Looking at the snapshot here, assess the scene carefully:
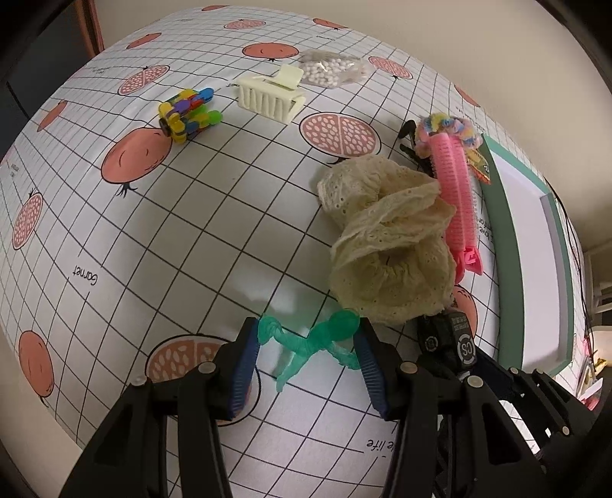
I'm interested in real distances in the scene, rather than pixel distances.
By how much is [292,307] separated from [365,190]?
0.08 m

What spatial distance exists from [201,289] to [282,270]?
4.9cm

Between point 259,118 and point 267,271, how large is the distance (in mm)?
126

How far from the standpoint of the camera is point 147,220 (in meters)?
0.13

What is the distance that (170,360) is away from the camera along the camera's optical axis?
0.11 meters

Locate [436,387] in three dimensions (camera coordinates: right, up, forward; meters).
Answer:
(0.045, -0.042, 0.063)

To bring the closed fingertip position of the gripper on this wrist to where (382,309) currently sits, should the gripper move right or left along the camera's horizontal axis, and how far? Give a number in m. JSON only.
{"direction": "right", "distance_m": 0.042}

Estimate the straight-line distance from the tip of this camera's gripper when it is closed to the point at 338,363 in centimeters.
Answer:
3.2

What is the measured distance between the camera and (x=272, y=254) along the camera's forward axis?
139 mm

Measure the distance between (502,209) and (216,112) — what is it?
0.26m

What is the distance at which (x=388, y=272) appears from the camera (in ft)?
0.40

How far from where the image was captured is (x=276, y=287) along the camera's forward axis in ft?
0.44

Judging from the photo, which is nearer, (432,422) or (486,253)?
(432,422)

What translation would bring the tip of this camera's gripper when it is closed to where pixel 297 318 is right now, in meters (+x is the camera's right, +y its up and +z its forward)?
(-0.004, 0.003, 0.002)

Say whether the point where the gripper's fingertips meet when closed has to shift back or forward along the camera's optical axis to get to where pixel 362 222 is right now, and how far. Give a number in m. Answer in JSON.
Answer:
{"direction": "back", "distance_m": 0.019}

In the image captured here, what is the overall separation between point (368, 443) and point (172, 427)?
12.7 centimetres

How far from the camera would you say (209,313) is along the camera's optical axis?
4.88 inches

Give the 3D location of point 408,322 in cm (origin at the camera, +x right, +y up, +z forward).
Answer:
(6.8, -3.8, 14.0)

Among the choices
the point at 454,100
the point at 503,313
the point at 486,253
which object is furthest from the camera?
the point at 454,100

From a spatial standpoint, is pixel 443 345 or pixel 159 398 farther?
pixel 443 345

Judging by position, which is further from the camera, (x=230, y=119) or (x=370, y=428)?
(x=230, y=119)

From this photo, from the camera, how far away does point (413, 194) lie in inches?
4.33

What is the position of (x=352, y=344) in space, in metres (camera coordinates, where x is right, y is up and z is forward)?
(0.028, -0.048, 0.130)

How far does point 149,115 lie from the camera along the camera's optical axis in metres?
0.15

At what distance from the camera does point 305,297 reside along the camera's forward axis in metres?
0.14

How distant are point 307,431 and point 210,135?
0.22 m

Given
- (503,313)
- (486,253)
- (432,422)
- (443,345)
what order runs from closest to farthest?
(432,422), (443,345), (503,313), (486,253)
